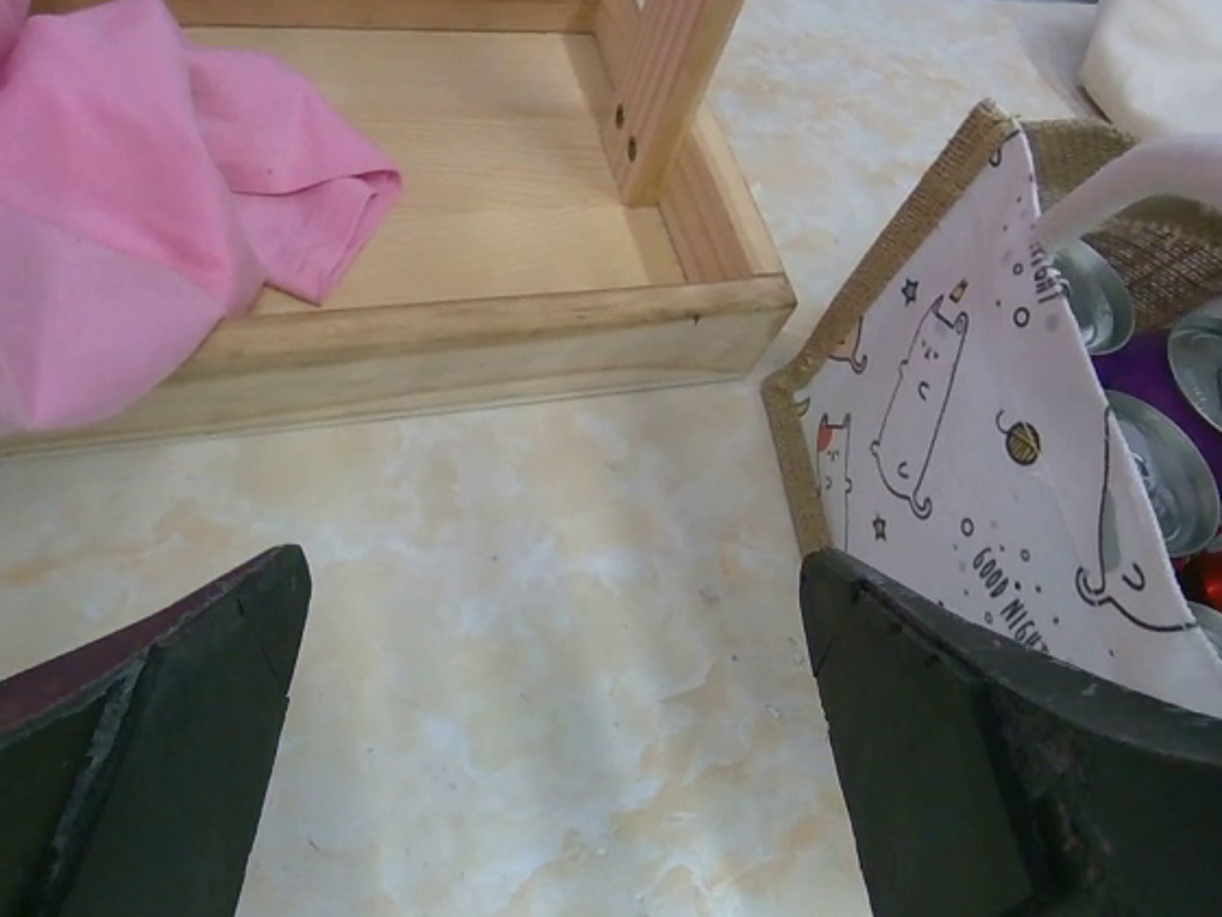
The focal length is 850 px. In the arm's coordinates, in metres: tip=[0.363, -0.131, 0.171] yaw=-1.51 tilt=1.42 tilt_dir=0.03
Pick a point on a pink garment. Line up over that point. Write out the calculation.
Pink garment: pixel (75, 188)
Going straight down, the gripper lands at: (470, 758)
Gap right in the picture ≈ -0.148 m
Gap up in the picture ≈ 0.159 m
Picture right, in the arm's axes = (cos(yaw), sin(yaw)) = (cos(-1.51), sin(-1.51)) = (0.061, -0.998)
Picture up, in the arm's axes = (-sin(yaw), cos(yaw)) = (0.998, 0.061)
Move = gap right × picture right + gap up × picture up = -0.148 × (0.061, -0.998) + 0.159 × (0.998, 0.061) = (0.150, 0.157) m
Goal = tip + move = (0.363, -0.131) + (0.150, 0.157) = (0.513, 0.026) m
Distance to move = √(0.150² + 0.157²) = 0.217 m
Lined up before moving (within 0.02 m)? 0.217 ≥ 0.02, so no
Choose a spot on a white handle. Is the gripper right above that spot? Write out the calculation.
White handle: pixel (1188, 166)
Going straight down, the gripper lands at: (470, 758)
Gap right in the picture ≈ 0.116 m
Gap up in the picture ≈ 0.074 m
Picture right, in the arm's axes = (cos(yaw), sin(yaw)) = (cos(-1.51), sin(-1.51)) = (0.061, -0.998)
Picture up, in the arm's axes = (-sin(yaw), cos(yaw)) = (0.998, 0.061)
Move = gap right × picture right + gap up × picture up = 0.116 × (0.061, -0.998) + 0.074 × (0.998, 0.061) = (0.081, -0.111) m
Goal = tip + move = (0.363, -0.131) + (0.081, -0.111) = (0.444, -0.242) m
Distance to move = √(0.081² + (-0.111)²) = 0.137 m
Lined up (within 0.02 m)? 0.137 ≥ 0.02, so no
